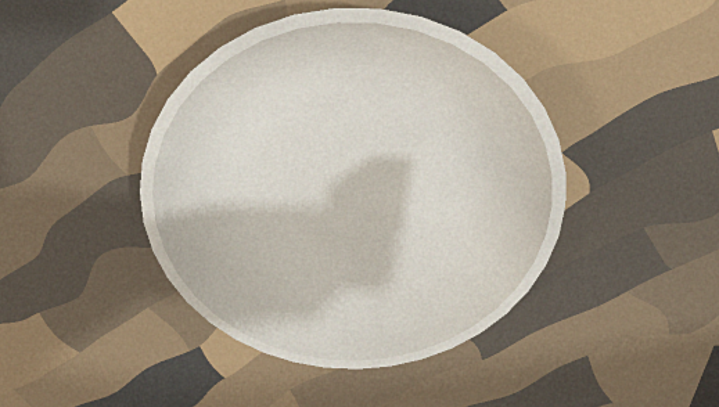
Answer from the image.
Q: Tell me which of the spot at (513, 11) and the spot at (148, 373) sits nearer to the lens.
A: the spot at (513, 11)
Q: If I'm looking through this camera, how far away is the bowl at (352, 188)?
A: ~0.203 meters
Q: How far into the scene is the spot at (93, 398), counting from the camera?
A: ~0.247 meters
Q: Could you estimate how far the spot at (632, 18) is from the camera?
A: ~0.185 meters
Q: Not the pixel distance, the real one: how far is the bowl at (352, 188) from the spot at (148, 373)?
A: ~0.093 meters
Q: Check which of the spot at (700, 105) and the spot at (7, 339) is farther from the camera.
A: the spot at (7, 339)
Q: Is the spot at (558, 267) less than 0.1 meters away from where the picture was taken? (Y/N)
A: N
